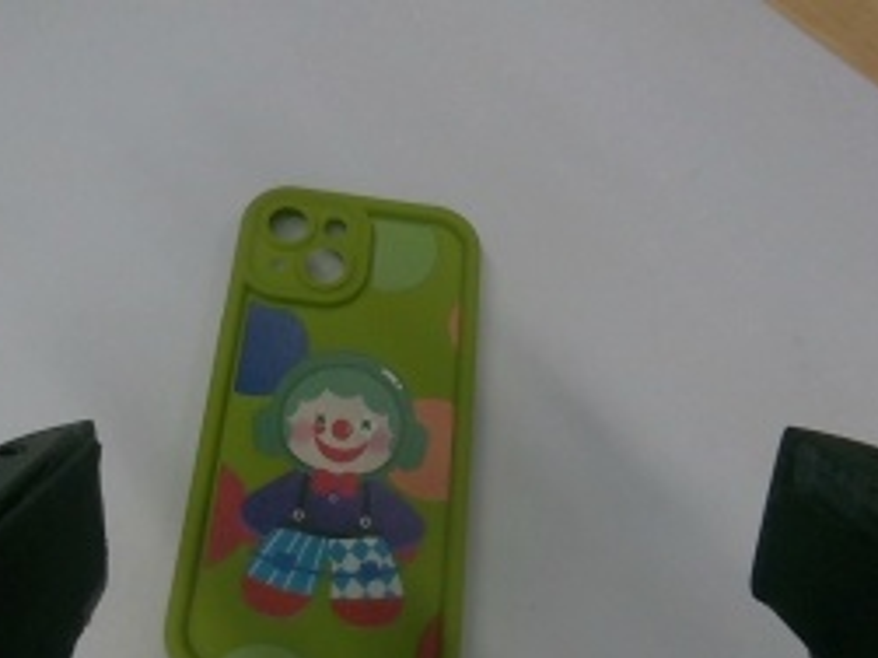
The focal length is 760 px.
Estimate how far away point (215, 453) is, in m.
0.208
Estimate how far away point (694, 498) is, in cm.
22.2
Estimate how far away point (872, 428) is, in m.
0.234
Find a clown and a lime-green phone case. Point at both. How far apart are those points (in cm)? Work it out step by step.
Clown: at (330, 516), depth: about 20.4 cm
Lime-green phone case: at (313, 610), depth: about 19.5 cm
Gap across the image: about 2.4 cm
Depth gap = 20.4 - 19.5 = 0.9 cm
Distance = sqrt(gap across the image^2 + depth gap^2) = sqrt(2.4^2 + 0.9^2) = 2.6 cm
